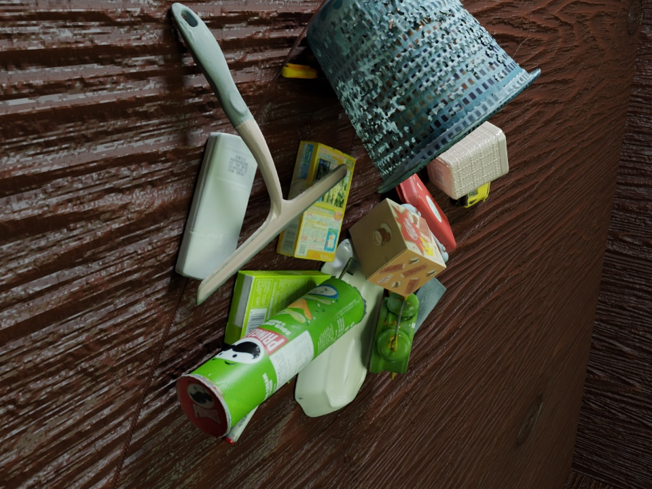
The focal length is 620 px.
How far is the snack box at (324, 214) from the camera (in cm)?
77.3
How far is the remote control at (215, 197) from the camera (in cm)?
63.2
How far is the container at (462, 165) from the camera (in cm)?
103.2
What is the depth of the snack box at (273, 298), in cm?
75.6
